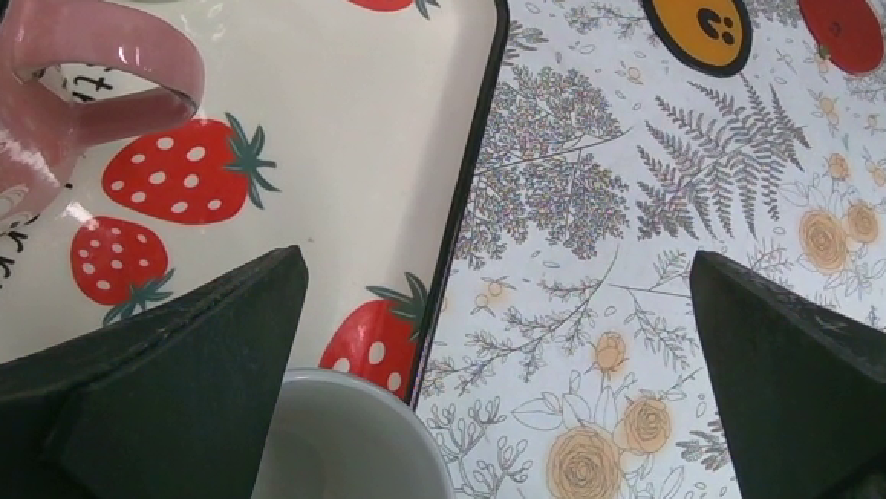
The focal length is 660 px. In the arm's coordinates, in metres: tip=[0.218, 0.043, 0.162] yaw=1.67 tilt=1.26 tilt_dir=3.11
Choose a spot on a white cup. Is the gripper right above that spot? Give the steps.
White cup: at (343, 470)
Going straight down, the gripper lands at: (369, 343)
Error right in the picture ≈ -0.013 m
Error up in the picture ≈ -0.048 m
Picture right, in the arm's axes = (cos(yaw), sin(yaw)) = (cos(1.67), sin(1.67)) = (-0.099, 0.995)
Picture up, in the arm's axes = (-sin(yaw), cos(yaw)) = (-0.995, -0.099)
Move = error right * picture right + error up * picture up = -0.013 * (-0.099, 0.995) + (-0.048) * (-0.995, -0.099) = (0.049, -0.008) m
Target = tip + move = (0.218, 0.043) + (0.049, -0.008) = (0.267, 0.035) m
Length of the move = sqrt(0.049^2 + (-0.008)^2) = 0.050 m
Lined up (within 0.02 m)? 0.050 >= 0.02, so no
